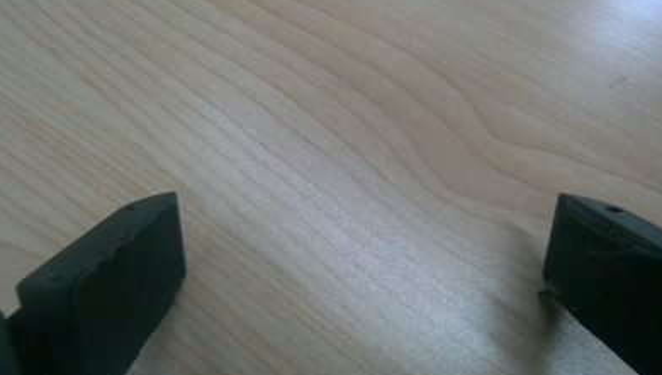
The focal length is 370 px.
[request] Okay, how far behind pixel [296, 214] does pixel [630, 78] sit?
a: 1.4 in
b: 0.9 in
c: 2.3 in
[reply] b
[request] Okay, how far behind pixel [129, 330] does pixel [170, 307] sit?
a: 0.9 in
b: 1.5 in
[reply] a
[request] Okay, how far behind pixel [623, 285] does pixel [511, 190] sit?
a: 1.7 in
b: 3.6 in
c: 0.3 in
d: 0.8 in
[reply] a
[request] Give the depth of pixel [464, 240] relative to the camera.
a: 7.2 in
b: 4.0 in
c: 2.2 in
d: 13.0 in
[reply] b
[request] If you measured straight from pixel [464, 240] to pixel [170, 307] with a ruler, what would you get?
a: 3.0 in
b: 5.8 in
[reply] a
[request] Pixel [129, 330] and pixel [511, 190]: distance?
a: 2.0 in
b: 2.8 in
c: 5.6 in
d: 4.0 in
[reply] d
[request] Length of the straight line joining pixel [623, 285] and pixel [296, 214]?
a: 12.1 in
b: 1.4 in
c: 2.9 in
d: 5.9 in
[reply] c
